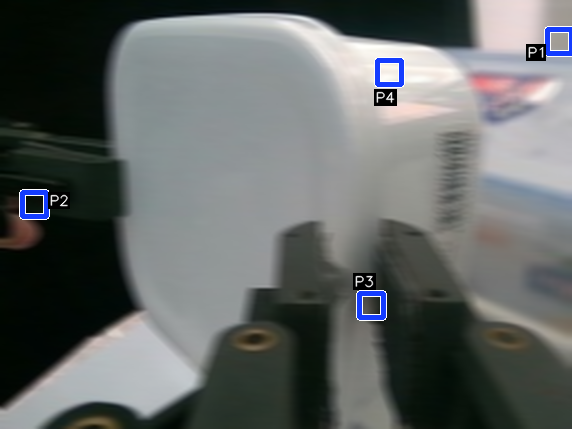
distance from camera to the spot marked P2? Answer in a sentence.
The camera is 185 millimeters from the spot marked P2.
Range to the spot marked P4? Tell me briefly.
Maybe 117 millimeters.
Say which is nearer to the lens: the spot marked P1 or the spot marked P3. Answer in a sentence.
The spot marked P3 is closer.
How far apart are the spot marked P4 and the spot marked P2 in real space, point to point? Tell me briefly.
Somewhere around 140 millimeters.
